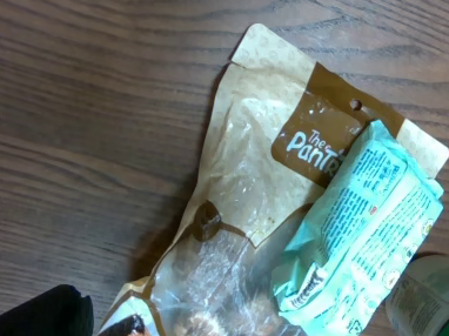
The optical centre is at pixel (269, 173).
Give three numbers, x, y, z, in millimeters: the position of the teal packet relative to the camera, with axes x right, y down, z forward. (50, 39, 214)
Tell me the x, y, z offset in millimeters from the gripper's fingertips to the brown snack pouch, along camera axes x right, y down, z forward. (14, -66, 118)
